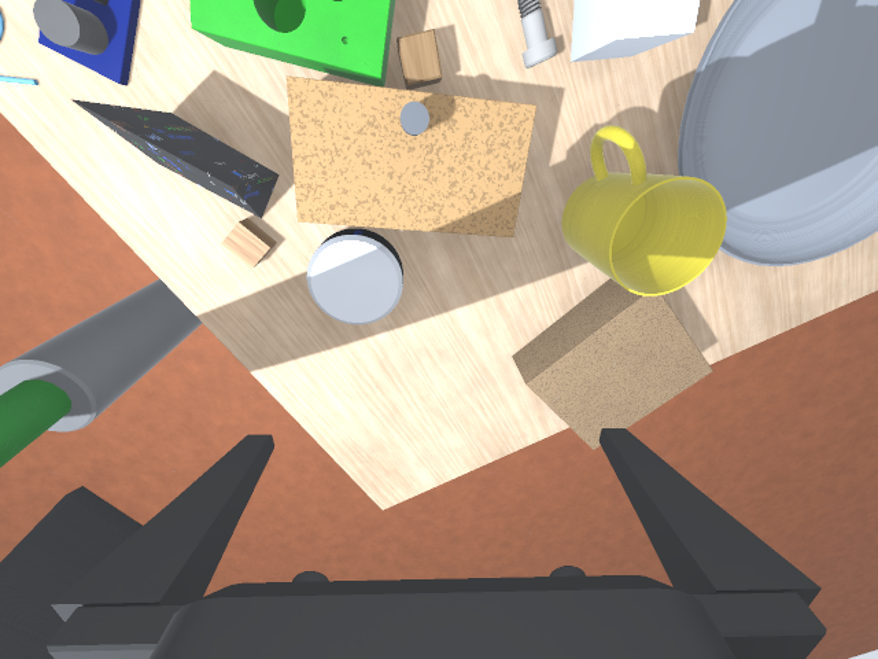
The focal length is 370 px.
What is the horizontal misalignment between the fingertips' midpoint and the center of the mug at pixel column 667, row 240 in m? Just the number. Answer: 0.181
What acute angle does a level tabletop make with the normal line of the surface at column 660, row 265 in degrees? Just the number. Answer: 2
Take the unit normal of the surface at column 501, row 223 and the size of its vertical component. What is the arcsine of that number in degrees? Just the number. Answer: 90
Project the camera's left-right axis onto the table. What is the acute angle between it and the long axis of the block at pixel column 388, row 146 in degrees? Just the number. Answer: 5
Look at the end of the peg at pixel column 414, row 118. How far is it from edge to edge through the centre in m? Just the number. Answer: 0.018
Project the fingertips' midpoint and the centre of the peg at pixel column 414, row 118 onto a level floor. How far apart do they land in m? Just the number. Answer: 0.085
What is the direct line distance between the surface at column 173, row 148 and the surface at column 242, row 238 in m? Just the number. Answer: 0.096
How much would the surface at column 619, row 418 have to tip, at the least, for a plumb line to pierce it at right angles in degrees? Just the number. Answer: 0
